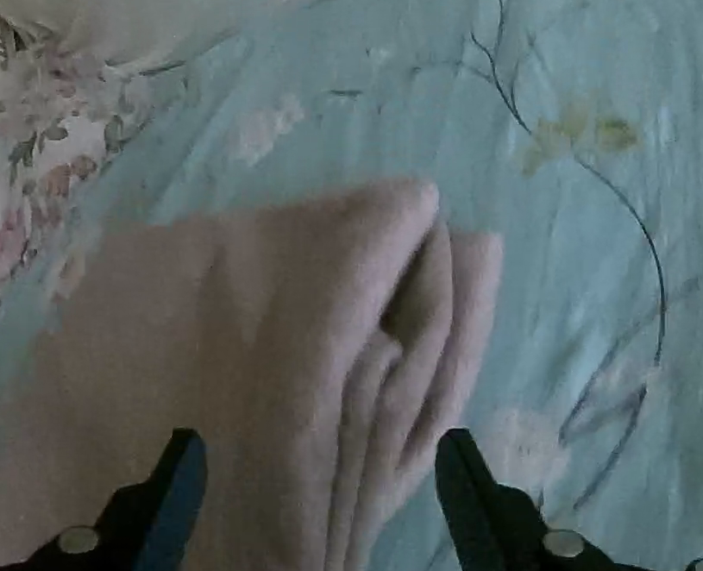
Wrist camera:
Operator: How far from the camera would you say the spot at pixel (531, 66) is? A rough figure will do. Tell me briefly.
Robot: I'd estimate 11 in.
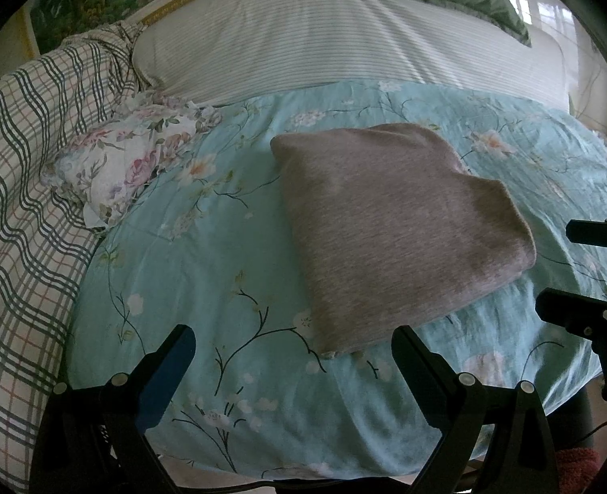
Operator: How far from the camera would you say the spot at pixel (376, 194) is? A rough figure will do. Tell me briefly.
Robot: I'd estimate 9 in.
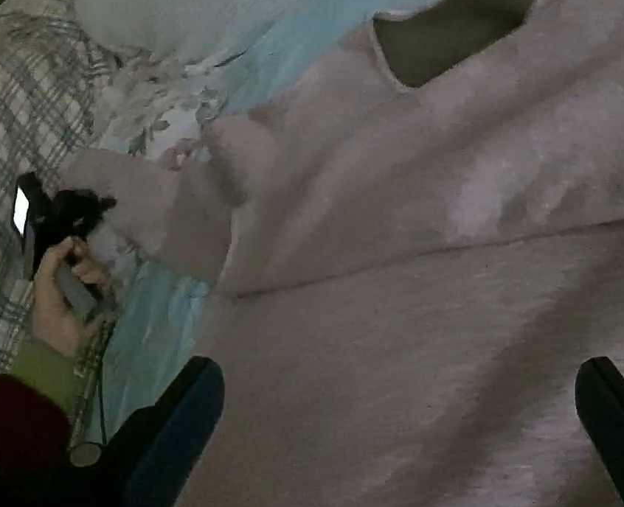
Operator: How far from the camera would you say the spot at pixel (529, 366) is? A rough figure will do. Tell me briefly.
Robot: I'd estimate 6 in.
